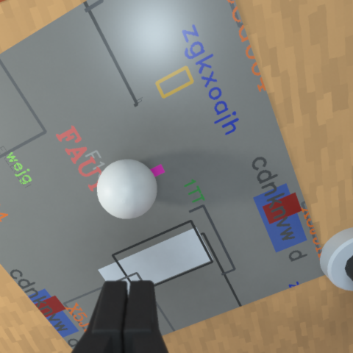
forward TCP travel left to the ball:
5.7 inches
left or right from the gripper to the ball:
Left
